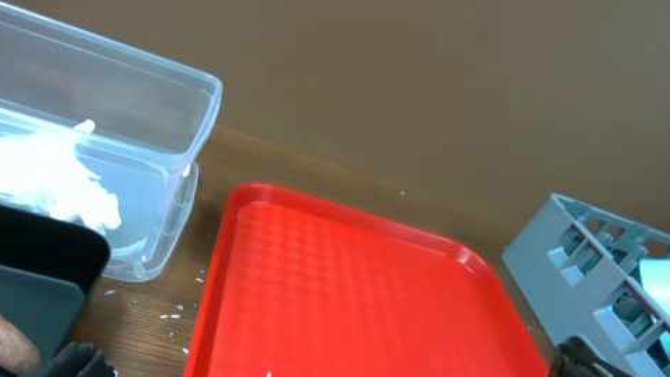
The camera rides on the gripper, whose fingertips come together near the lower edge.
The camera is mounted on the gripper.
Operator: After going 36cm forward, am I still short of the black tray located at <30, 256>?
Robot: no
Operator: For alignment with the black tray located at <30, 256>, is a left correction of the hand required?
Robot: yes
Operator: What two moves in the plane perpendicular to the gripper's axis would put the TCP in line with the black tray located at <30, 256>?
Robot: left by 19.1cm, down by 8.3cm
